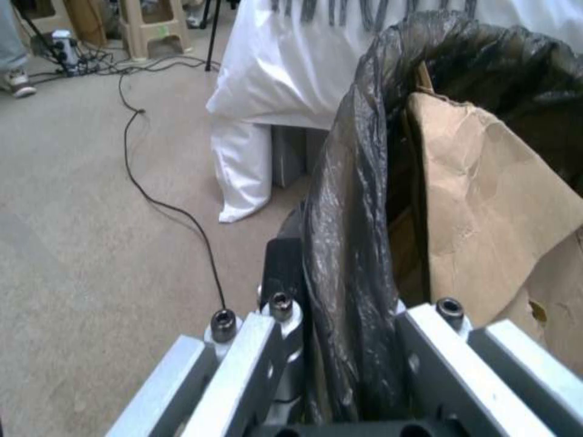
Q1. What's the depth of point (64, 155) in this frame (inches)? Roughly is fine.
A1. Approx. 43 inches

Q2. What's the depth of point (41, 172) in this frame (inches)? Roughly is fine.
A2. Approx. 40 inches

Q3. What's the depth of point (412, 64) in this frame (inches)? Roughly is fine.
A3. Approx. 6 inches

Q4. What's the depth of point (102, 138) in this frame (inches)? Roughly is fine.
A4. Approx. 46 inches

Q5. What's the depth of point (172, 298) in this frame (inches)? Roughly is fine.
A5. Approx. 27 inches

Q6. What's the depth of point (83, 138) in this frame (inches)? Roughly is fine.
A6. Approx. 46 inches

